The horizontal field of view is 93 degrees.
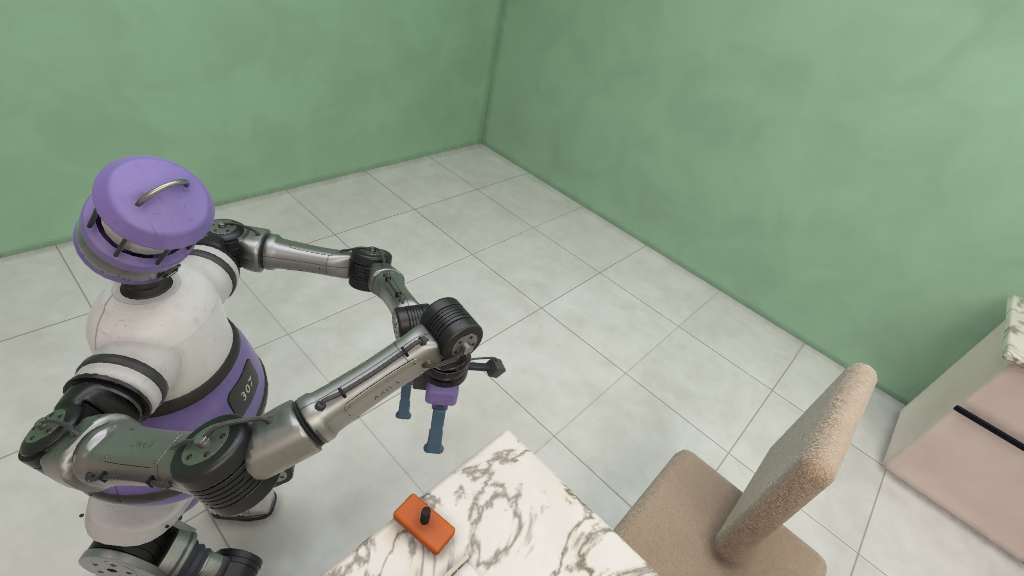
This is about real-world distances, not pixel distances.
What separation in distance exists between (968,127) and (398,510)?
2857mm

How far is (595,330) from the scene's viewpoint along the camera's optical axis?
2.790 metres

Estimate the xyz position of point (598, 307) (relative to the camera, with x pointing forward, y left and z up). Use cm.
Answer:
(295.3, -52.1, -11.7)

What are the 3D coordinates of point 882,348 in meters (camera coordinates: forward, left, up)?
(2.789, -2.106, -0.344)

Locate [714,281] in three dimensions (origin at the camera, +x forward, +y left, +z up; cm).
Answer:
(334.5, -138.1, 4.4)

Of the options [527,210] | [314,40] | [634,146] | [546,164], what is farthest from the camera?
[546,164]

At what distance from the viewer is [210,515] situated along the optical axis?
5.539ft

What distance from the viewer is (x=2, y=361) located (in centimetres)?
196.8

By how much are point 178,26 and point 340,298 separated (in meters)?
1.508

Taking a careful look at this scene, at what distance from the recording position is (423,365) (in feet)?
2.147

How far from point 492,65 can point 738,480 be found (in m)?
3.422

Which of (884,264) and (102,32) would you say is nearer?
(102,32)

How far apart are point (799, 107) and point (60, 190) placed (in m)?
3.790

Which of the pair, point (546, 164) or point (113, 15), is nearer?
point (113, 15)

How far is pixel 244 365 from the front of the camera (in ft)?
3.479

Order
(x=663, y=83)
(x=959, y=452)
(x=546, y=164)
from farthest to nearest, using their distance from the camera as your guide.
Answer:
(x=546, y=164) → (x=663, y=83) → (x=959, y=452)

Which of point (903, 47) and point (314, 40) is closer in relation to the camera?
point (903, 47)

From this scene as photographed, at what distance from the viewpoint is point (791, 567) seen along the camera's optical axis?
141.4cm

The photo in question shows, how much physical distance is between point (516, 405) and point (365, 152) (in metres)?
2.272

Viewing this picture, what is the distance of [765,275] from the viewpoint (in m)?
3.093

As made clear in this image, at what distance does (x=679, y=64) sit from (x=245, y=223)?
9.130 ft

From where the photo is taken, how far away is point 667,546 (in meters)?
1.391

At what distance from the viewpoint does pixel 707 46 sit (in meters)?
2.843
